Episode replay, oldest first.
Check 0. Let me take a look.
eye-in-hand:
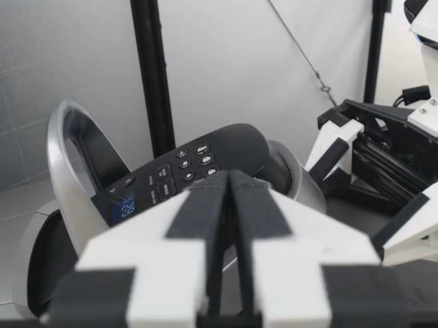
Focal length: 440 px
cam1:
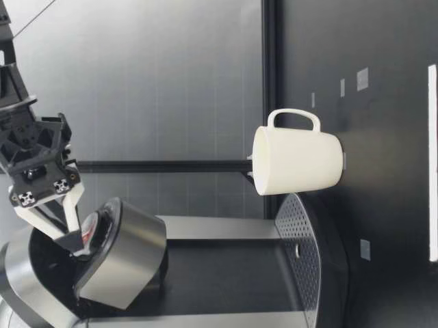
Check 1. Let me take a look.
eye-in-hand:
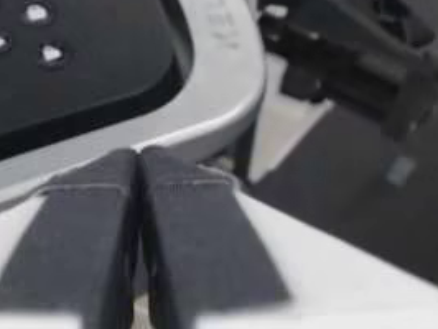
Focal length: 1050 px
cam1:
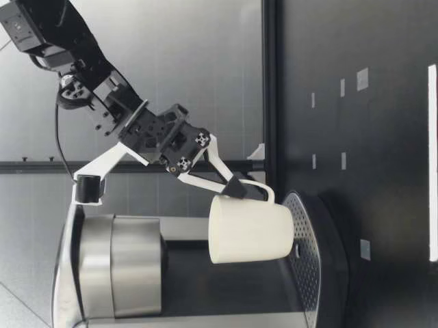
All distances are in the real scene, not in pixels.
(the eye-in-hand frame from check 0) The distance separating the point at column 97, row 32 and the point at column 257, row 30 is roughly 23 centimetres.
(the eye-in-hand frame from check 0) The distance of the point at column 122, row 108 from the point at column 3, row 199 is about 15 centimetres.
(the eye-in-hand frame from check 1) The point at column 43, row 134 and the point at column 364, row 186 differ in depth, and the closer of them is the point at column 43, row 134.
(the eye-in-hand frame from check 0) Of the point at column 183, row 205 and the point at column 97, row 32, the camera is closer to the point at column 183, row 205.
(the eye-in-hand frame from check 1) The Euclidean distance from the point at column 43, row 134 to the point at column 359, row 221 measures 33 centimetres.
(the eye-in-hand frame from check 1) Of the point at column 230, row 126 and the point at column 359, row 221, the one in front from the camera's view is the point at column 230, row 126.
